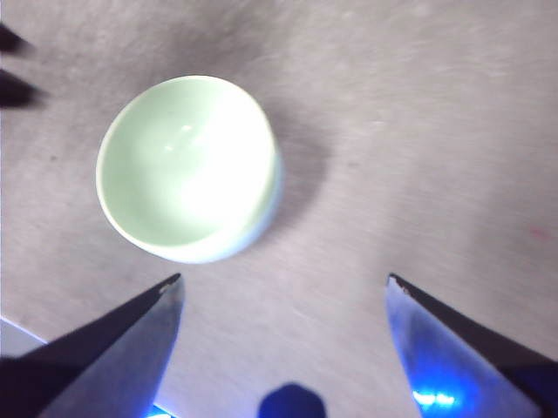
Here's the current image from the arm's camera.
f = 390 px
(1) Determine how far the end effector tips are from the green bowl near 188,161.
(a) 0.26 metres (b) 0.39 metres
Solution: a
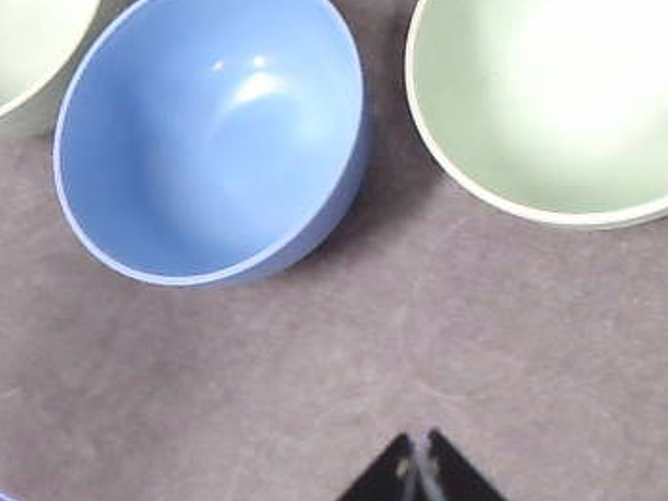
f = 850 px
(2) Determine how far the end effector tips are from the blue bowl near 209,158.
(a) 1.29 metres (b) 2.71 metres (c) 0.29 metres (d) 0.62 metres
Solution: c
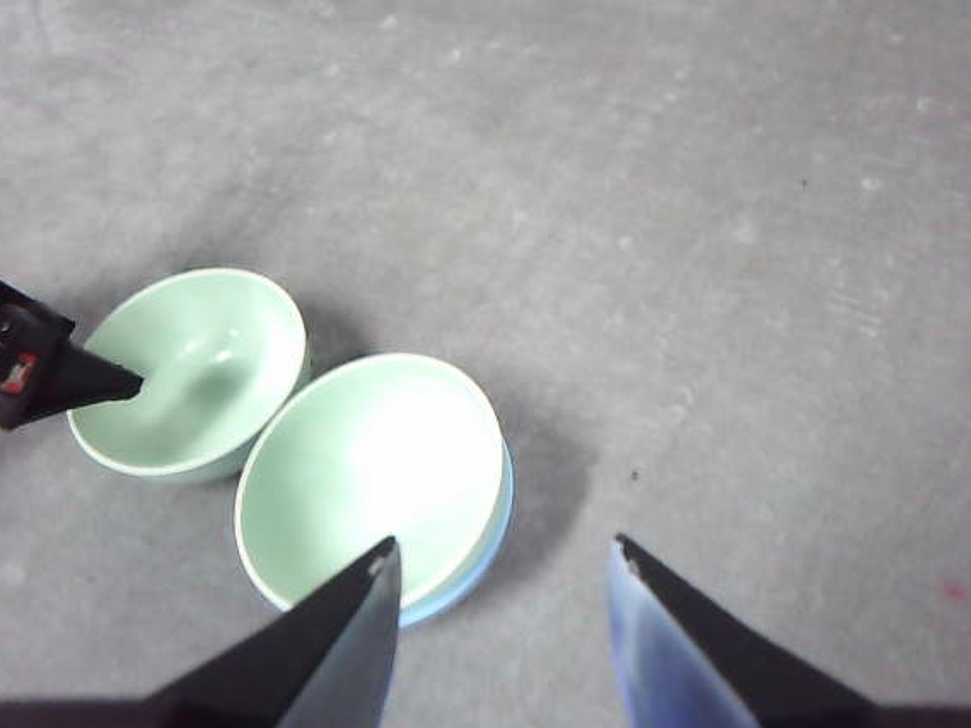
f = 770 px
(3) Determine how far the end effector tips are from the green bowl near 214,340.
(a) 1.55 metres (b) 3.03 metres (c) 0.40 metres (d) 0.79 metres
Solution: c
